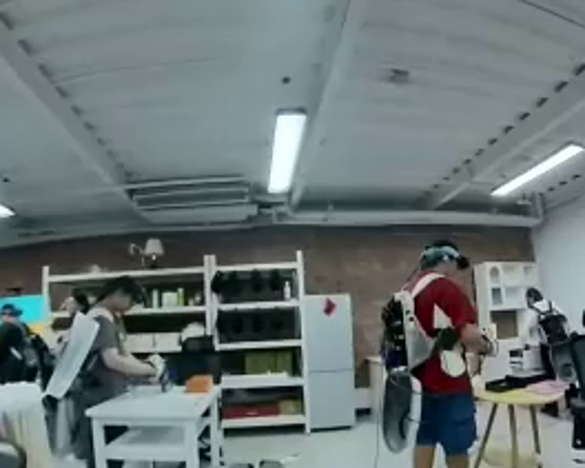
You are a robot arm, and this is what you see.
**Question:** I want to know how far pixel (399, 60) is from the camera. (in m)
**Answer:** 2.31

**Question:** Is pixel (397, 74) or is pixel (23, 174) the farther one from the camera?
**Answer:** pixel (23, 174)

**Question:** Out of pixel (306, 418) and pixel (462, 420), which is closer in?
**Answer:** pixel (462, 420)

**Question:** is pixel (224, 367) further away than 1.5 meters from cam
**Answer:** yes

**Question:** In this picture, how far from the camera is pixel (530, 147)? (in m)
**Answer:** 3.38

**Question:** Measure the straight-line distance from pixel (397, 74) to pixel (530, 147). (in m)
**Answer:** 2.04

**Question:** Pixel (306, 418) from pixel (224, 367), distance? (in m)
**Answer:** 1.13

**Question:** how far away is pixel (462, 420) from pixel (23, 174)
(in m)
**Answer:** 4.48

